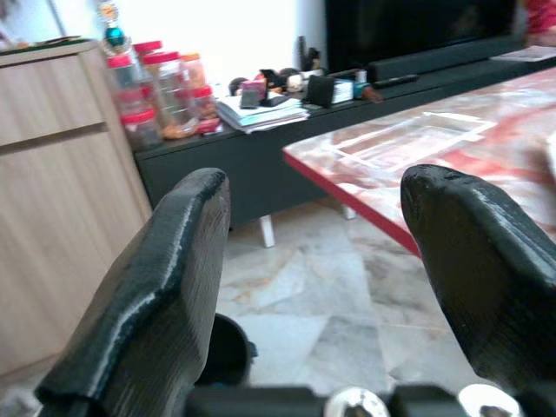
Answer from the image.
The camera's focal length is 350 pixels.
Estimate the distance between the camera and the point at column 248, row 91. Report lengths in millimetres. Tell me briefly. Estimated at 1123 mm.
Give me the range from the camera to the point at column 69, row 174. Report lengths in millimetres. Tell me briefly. Approximately 862 mm.
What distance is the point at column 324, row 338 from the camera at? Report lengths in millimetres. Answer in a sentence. It's about 1057 mm away.
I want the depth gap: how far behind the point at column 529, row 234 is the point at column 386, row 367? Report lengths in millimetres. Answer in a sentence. It's 883 mm deeper.
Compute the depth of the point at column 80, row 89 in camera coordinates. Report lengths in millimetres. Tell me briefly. About 796 mm from the camera.
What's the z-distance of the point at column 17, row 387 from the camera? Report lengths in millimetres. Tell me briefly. Roughly 1074 mm.
